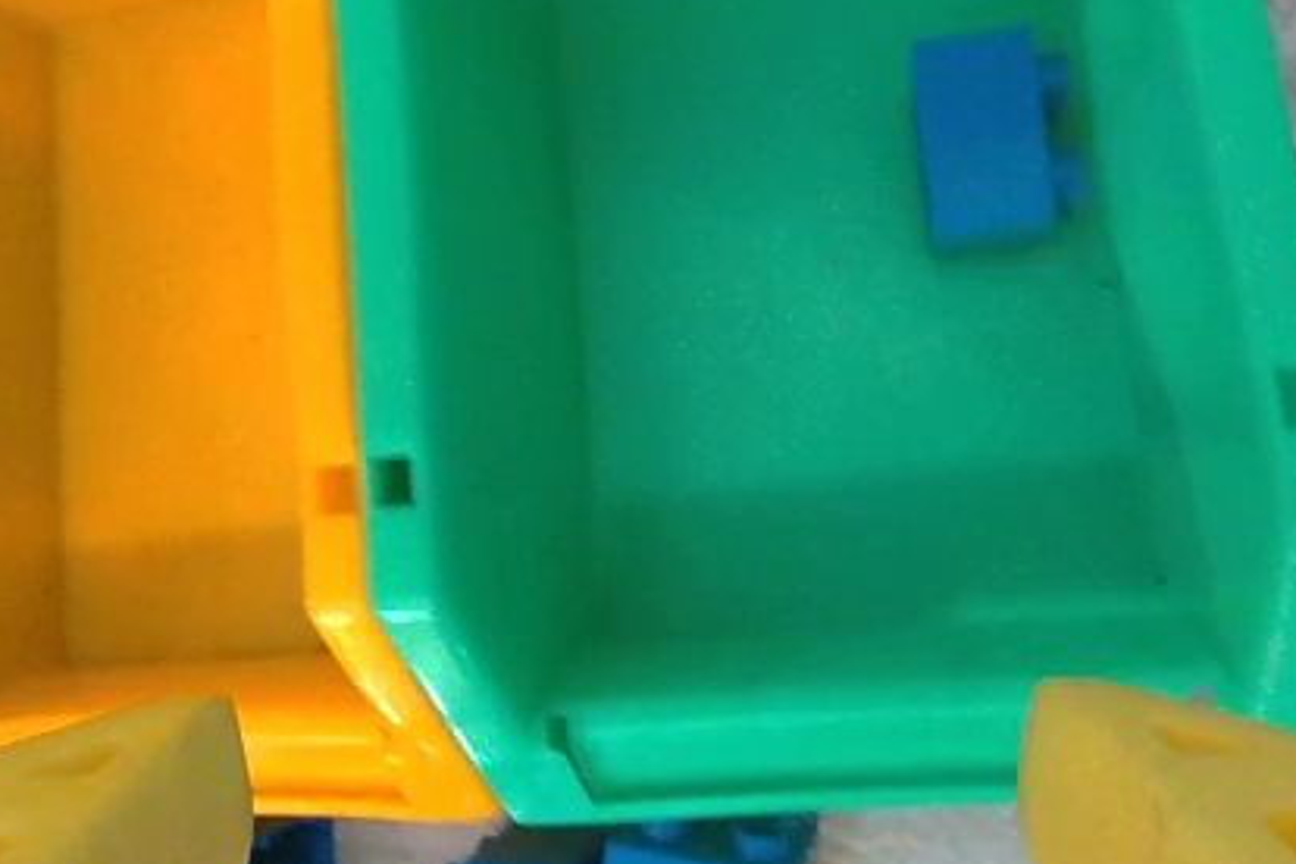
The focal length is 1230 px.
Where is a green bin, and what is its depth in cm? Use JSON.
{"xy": [446, 161], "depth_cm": 17.9}
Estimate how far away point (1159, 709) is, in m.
0.084
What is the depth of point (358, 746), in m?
0.198
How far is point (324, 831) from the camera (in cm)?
24.0
